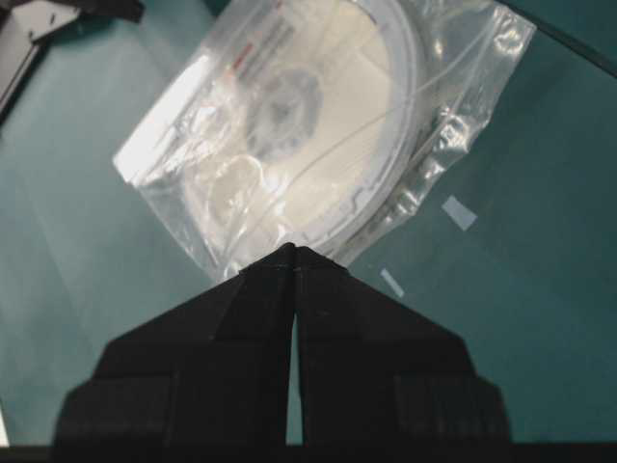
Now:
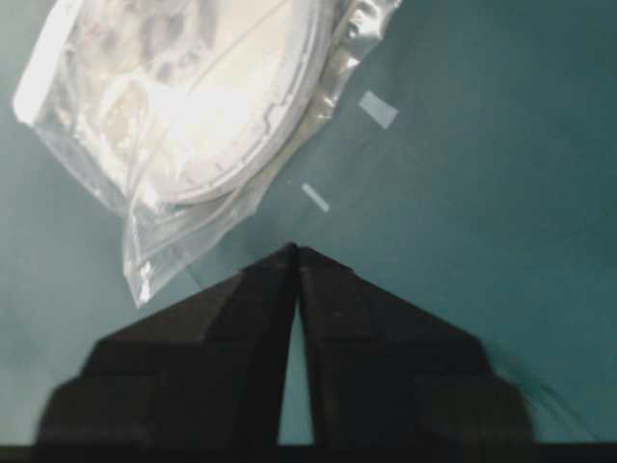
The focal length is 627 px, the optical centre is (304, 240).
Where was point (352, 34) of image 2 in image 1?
[441, 145]
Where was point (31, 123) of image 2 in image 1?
[135, 185]
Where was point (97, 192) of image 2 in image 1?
[192, 252]
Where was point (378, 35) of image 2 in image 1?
[464, 148]
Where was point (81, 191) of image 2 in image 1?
[174, 246]
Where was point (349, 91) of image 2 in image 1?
[434, 194]
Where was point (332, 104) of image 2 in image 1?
[417, 203]
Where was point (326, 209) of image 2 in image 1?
[401, 294]
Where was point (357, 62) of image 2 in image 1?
[443, 169]
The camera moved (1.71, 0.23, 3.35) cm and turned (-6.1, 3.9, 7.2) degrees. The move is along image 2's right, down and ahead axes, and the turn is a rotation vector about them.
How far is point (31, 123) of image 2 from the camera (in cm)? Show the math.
Same point in image 1: (135, 185)
Lens distortion: small
Without the rotation = (135, 185) rotated by (6.1, -3.9, -7.2) degrees = (76, 140)
Disparity in x = 76 − 31 = 45 px
Pixels from centre = 76 − 304 = -228 px
Depth = (focal length × move right − pixels from centre × move ahead) ÷ disparity = (627 × 1.71 − (-228) × 3.35) ÷ 45 = (1072.17 − (-763.8)) ÷ 45 = 1835.97 ÷ 45 = 40.8 cm
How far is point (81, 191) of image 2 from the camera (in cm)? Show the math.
Same point in image 1: (174, 246)
Lens distortion: small
Without the rotation = (174, 246) rotated by (6.1, -3.9, -7.2) degrees = (126, 198)
Disparity in x = 126 − 81 = 45 px
Pixels from centre = 126 − 304 = -178 px
Depth = (focal length × move right − pixels from centre × move ahead) ÷ disparity = (627 × 1.71 − (-178) × 3.35) ÷ 45 = (1072.17 − (-596.3)) ÷ 45 = 1668.47 ÷ 45 = 37.1 cm
